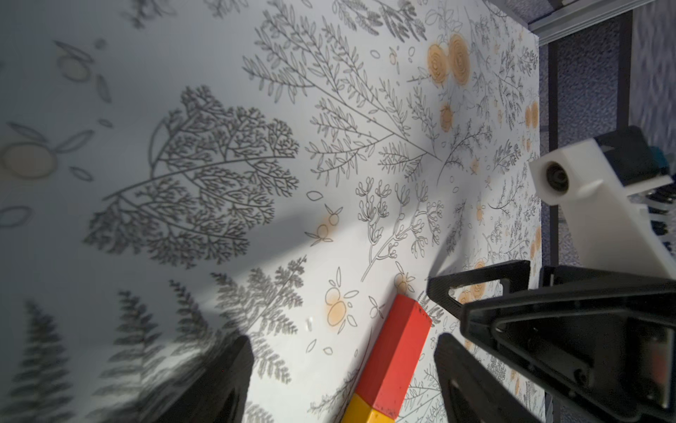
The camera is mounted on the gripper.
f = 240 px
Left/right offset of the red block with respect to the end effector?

3.2cm to the right

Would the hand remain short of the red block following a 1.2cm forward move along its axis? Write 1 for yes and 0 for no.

1

